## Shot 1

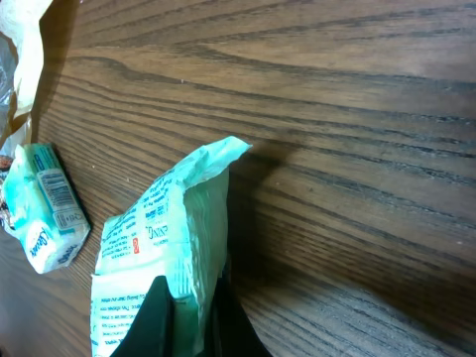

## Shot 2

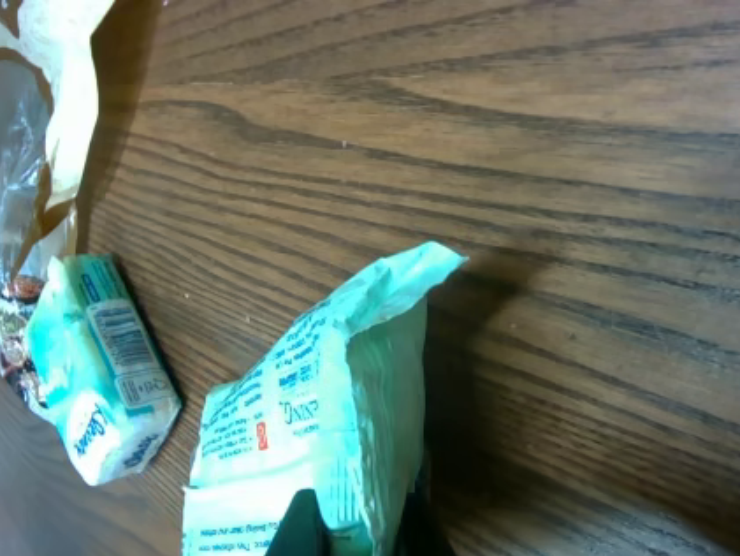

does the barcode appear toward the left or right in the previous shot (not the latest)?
left
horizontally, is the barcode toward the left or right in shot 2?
left
